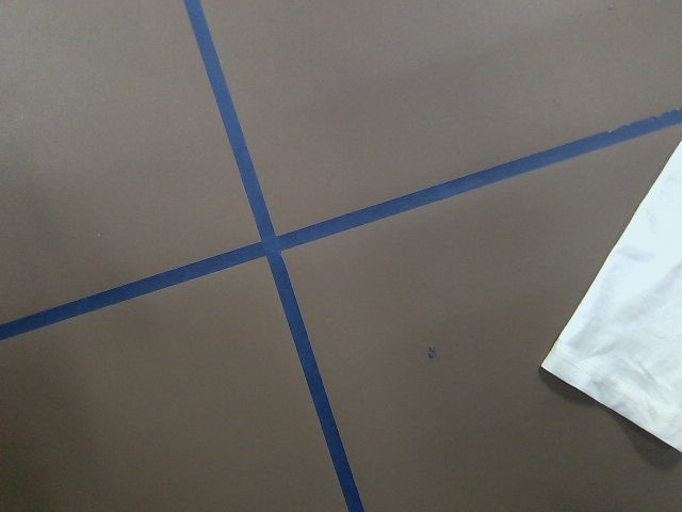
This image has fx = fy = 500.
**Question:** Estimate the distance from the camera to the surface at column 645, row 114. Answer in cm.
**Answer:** Roughly 32.0 centimetres.

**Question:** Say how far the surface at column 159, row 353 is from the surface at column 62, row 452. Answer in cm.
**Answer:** Roughly 9.3 centimetres.

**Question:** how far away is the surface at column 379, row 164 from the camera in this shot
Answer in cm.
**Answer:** Roughly 32.1 centimetres.

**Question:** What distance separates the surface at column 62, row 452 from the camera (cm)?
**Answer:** Roughly 32.6 centimetres.

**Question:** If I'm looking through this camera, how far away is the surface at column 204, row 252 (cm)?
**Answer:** Roughly 32.2 centimetres.

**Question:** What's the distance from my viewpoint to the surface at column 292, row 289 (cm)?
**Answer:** Roughly 32.3 centimetres.

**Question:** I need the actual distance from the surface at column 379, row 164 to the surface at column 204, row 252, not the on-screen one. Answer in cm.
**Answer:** Roughly 12.7 centimetres.

